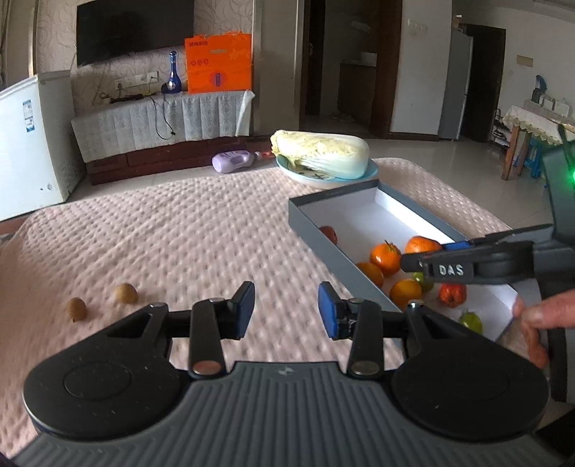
Input: I need the actual distance from the spot at (158, 168) to the spot at (336, 99), not the on-screen one.
Output: 2.74 metres
Input: I need the actual distance from the spot at (419, 151) to the spot at (77, 304), not the on-screen one.
Output: 2.90 metres
Input: I need the actual distance from the spot at (422, 140) to the spot at (358, 15), not the on-screen one.
Output: 1.95 metres
Input: distance camera the spot at (422, 140)
Output: 2.79 metres
Input: How far back is the spot at (336, 99) relative to the spot at (77, 304), as seen by the camera?
Output: 3.20 metres
